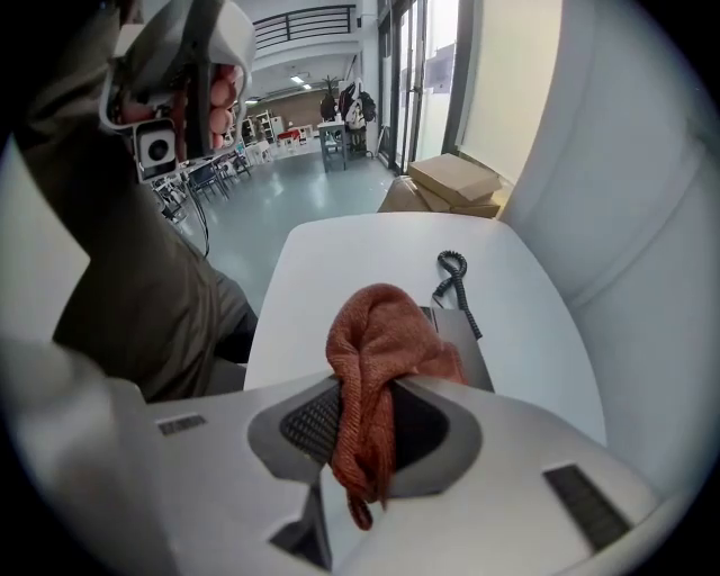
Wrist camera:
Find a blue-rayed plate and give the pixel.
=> not in frame
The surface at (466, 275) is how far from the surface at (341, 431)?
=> 296 mm
